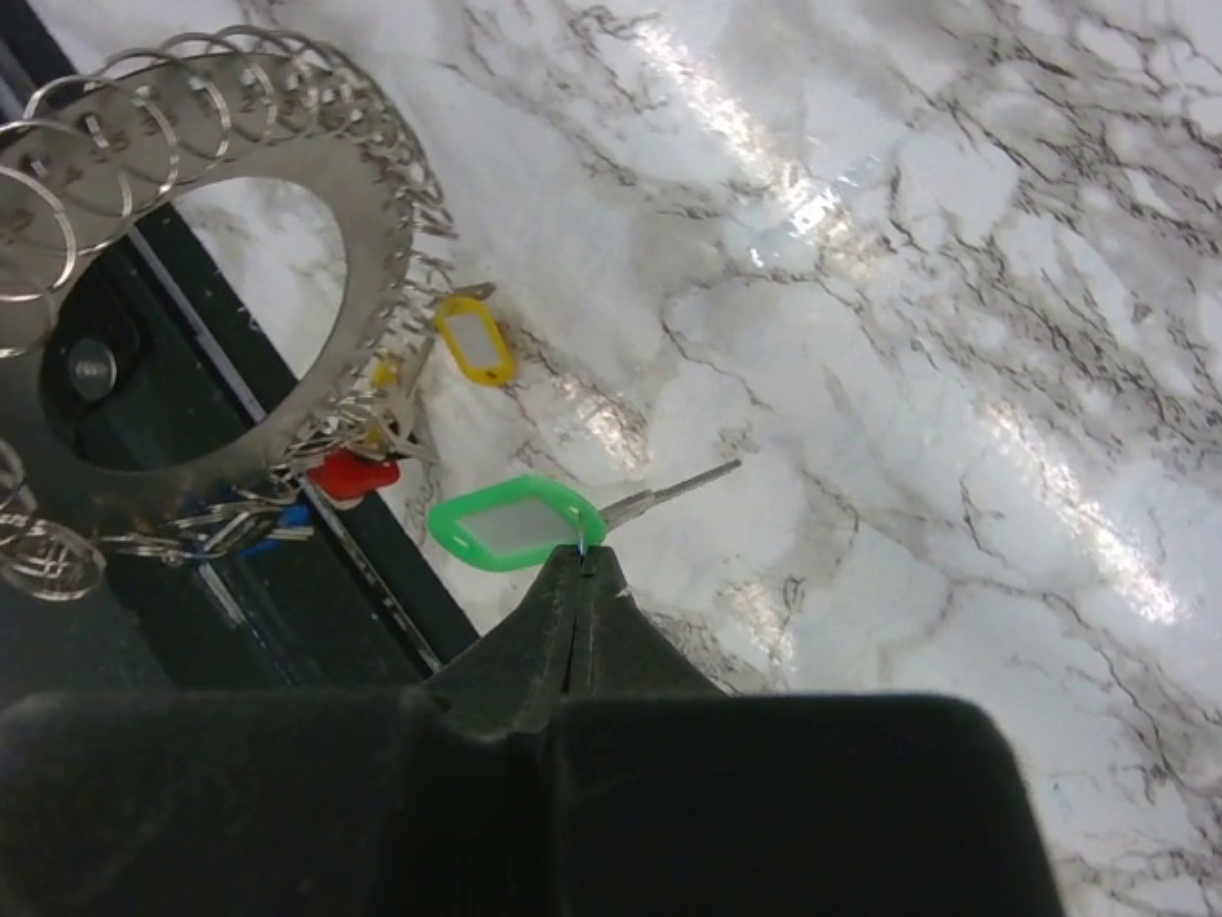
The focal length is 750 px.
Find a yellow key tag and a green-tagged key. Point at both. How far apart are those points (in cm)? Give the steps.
Yellow key tag: at (468, 329), depth ≈ 30.2 cm
Green-tagged key: at (503, 526), depth ≈ 15.1 cm
Difference across the image ≈ 7.6 cm
Depth difference = 30.2 - 15.1 = 15.1 cm
Straight-line distance = √(difference across the image² + depth difference²) = √(7.6² + 15.1²) = 16.9 cm
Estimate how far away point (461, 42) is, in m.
0.30
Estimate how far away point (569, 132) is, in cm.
29.5
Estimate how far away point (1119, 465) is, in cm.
25.2
